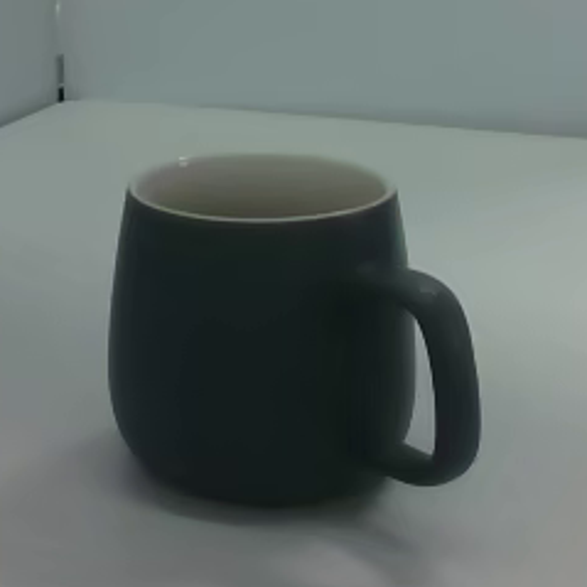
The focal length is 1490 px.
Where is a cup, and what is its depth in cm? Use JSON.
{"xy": [266, 300], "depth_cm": 41.5}
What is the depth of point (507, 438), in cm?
47.9
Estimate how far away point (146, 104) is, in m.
0.959
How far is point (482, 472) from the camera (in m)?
0.456
